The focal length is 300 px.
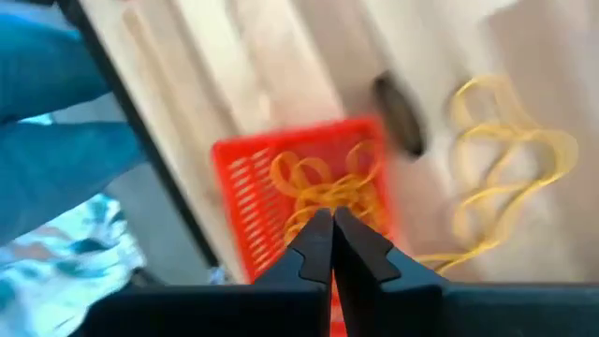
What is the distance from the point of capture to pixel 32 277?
1360 millimetres

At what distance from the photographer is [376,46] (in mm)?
203

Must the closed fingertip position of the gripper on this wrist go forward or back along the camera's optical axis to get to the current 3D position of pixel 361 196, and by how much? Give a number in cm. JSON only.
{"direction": "forward", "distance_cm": 12.3}

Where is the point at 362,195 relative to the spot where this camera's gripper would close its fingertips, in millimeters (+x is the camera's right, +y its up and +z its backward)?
(33, -1, -122)

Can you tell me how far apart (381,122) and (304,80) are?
0.212ft

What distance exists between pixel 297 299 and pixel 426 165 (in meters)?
0.200

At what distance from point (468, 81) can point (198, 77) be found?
8.15 inches

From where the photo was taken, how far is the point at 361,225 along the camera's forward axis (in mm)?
88

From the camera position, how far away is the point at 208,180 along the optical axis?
0.944ft

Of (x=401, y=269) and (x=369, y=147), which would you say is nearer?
(x=401, y=269)

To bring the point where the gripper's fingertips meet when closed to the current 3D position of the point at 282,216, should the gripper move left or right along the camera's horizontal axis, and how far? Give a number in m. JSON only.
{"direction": "left", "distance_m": 0.030}

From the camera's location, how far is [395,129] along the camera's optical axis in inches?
8.23

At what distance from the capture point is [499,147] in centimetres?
19.4

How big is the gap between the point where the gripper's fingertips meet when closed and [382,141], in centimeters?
12.1

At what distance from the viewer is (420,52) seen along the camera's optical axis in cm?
19.5

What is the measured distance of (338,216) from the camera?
93 millimetres

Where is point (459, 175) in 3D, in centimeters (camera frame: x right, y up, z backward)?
(10.6, -0.4, -20.8)

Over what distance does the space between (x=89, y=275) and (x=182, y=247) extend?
0.482 metres

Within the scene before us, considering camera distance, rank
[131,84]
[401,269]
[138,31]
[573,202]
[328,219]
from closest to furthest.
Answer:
[401,269] < [328,219] < [573,202] < [138,31] < [131,84]

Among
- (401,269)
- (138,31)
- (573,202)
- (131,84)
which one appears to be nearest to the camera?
(401,269)

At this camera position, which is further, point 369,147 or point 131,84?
point 131,84

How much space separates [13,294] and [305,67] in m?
1.770

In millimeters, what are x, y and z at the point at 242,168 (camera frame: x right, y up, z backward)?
(-47, 0, -227)

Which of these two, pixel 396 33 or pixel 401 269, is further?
pixel 396 33

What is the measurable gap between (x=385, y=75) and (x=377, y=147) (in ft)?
0.164

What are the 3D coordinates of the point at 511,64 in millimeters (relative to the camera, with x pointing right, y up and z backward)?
(123, 63, -180)

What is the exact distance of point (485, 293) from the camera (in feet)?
0.112
